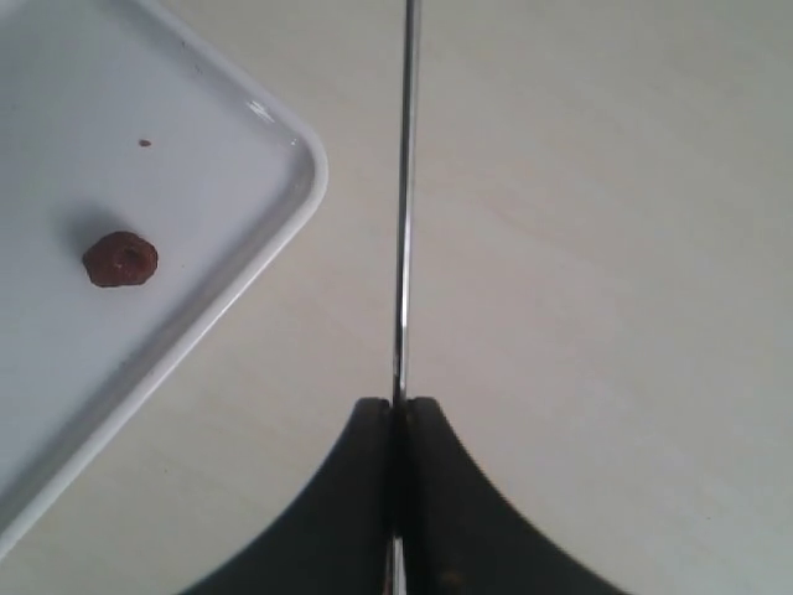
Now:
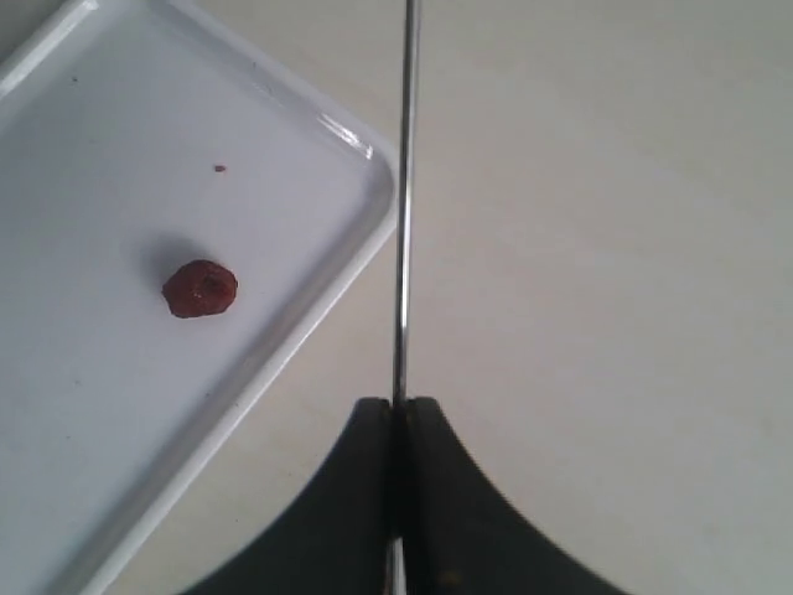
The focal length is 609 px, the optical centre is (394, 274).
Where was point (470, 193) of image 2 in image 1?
[386, 184]
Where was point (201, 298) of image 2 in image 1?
[121, 268]
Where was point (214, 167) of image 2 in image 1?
[139, 142]
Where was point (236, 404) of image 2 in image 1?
[151, 372]
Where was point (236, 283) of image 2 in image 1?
[156, 255]
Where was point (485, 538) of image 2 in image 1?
on the gripper
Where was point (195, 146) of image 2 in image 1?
[120, 120]
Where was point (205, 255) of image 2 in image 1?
[126, 227]
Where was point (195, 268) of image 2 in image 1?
[116, 239]
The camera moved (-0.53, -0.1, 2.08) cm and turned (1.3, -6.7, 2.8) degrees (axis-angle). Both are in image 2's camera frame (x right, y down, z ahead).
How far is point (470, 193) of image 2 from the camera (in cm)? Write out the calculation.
In image 1: (386, 184)
Lens distortion: small
With the camera's turn undone = (386, 184) rotated by (-1.3, 6.7, -2.8) degrees = (453, 196)
Disparity in x = 453 - 470 = -17 px
Pixels from centre = 453 - 394 = 59 px
Depth = (focal length * move right - pixels from centre * move ahead) / disparity = (609 * (-0.53) - 59 * 2.08) / (-17) = (-322.77 - 122.72) / (-17) = -445.49 / (-17) = 26.2 cm
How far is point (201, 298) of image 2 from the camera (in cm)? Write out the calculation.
In image 1: (121, 268)
Lens distortion: small
With the camera's turn undone = (121, 268) rotated by (-1.3, 6.7, -2.8) degrees = (203, 293)
Disparity in y = 293 - 298 = -5 px, too small to triangulate
Estimated depth ~ 24.2 cm
